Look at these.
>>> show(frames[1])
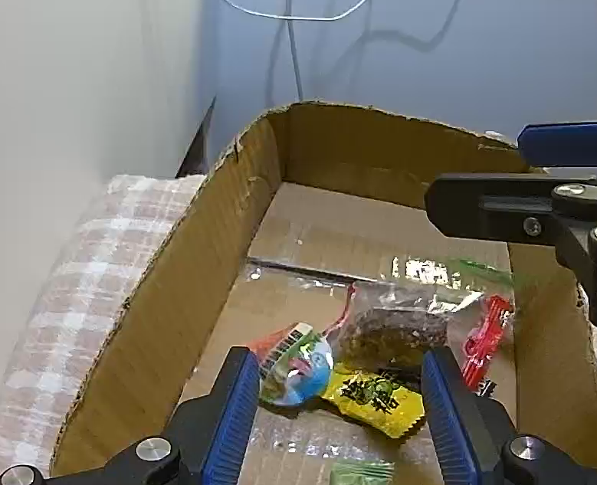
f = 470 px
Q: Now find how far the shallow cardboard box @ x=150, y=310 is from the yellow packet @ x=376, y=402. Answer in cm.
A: roughly 10 centimeters
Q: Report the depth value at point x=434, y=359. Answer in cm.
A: roughly 11 centimeters
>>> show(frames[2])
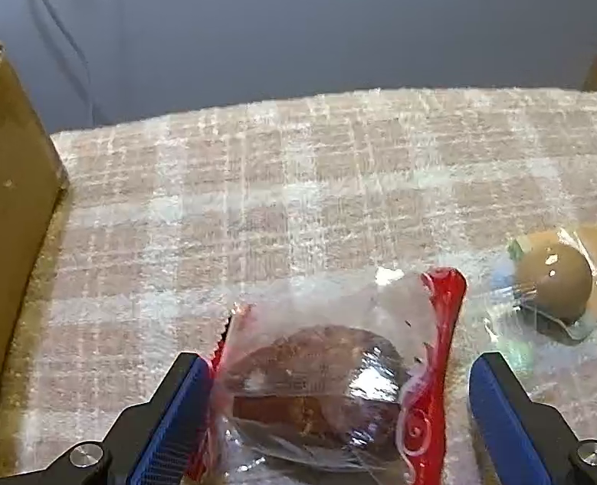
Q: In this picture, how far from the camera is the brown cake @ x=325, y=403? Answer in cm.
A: roughly 10 centimeters
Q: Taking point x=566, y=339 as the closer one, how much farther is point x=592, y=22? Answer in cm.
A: roughly 46 centimeters
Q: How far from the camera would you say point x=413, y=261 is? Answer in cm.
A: roughly 15 centimeters
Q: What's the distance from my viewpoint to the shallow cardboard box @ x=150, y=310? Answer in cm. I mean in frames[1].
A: roughly 18 centimeters
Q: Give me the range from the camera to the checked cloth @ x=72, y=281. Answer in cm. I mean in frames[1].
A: roughly 25 centimeters
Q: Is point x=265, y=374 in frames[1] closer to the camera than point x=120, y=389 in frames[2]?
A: no
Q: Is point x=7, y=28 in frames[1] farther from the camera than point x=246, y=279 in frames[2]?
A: yes
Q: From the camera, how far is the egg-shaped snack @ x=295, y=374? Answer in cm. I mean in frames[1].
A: roughly 19 centimeters
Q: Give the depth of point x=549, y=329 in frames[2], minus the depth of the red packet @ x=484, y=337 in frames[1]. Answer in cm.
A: -6 centimeters
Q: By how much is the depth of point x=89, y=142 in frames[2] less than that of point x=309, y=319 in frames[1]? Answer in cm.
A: 5 centimeters
